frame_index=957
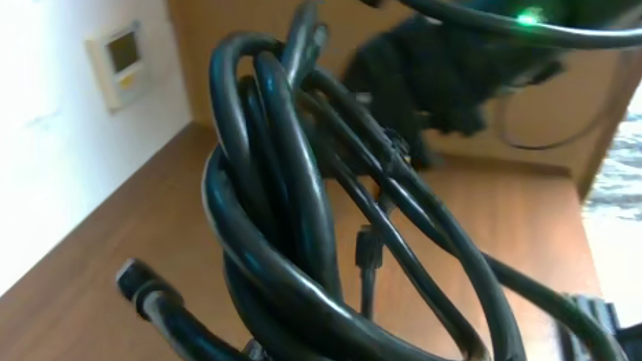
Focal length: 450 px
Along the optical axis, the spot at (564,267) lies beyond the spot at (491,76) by 41.5cm.
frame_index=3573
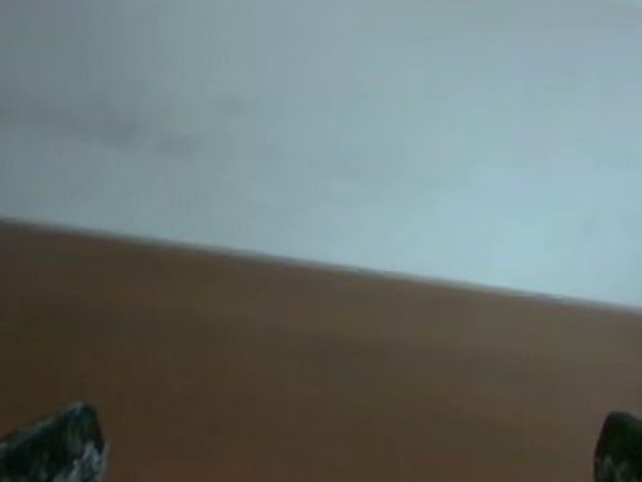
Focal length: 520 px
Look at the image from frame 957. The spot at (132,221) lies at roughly 74.5cm from the camera.
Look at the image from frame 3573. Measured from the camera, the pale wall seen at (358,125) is 58.3cm away.
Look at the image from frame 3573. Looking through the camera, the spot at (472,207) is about 62.1cm away.
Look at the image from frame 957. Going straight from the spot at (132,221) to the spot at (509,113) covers 69.7cm.
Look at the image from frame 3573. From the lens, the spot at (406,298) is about 59.5cm away.
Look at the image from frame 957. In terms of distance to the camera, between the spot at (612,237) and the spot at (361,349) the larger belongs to the spot at (612,237).
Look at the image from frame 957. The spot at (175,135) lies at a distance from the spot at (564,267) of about 78.9cm.
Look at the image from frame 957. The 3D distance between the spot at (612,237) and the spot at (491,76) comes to 223.6cm.
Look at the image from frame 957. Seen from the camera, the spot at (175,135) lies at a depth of 98.6cm.
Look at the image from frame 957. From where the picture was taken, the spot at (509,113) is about 83.4cm away.
